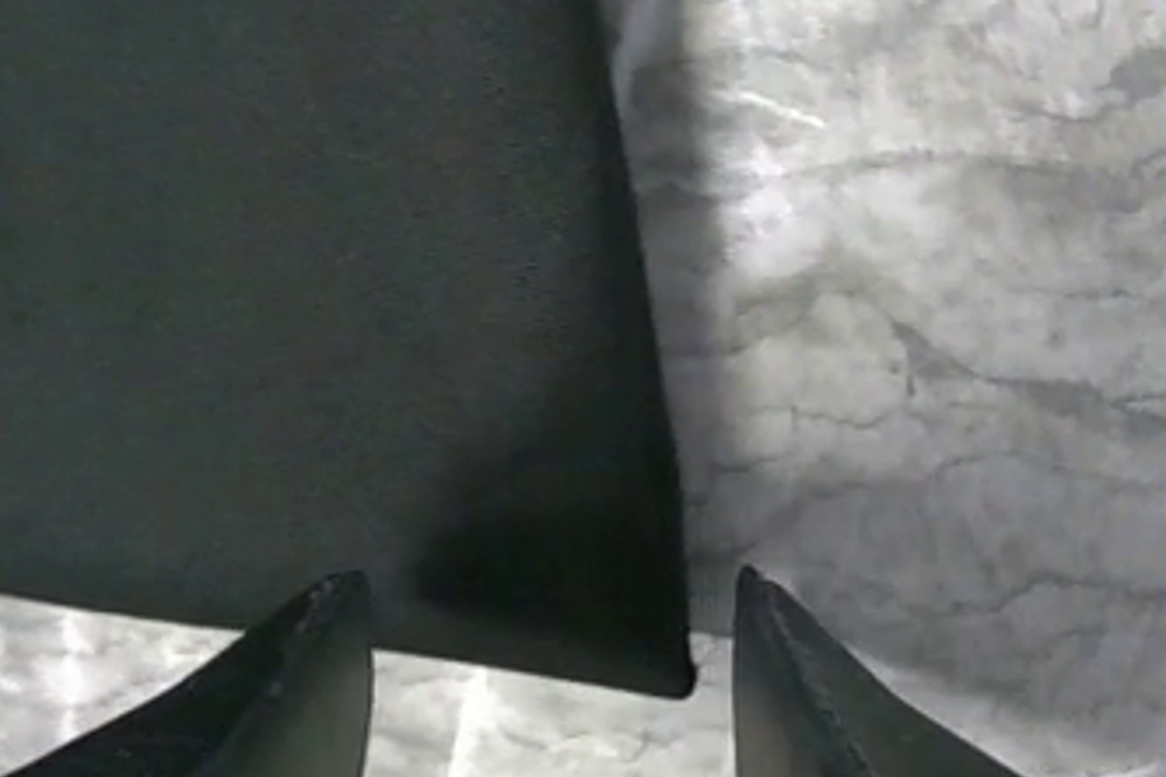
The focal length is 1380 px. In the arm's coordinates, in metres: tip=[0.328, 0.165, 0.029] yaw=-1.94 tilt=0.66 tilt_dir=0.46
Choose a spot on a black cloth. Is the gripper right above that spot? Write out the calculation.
Black cloth: at (33, 145)
Where the gripper would land: (589, 570)
Error right in the image ≈ -0.076 m
Error up in the image ≈ 0.041 m
Image right, in the arm's axes = (cos(yaw), sin(yaw)) = (cos(-1.94), sin(-1.94)) = (-0.361, -0.933)
Image up, in the arm's axes = (-sin(yaw), cos(yaw)) = (0.933, -0.361)
Move = error right × image right + error up × image up = -0.076 × (-0.361, -0.933) + 0.041 × (0.933, -0.361) = (0.066, 0.056) m
Goal = tip + move = (0.328, 0.165) + (0.066, 0.056) = (0.394, 0.221) m
Distance to move = √(0.066² + 0.056²) = 0.087 m
Lined up (within 0.02 m)? 0.087 ≥ 0.02, so no
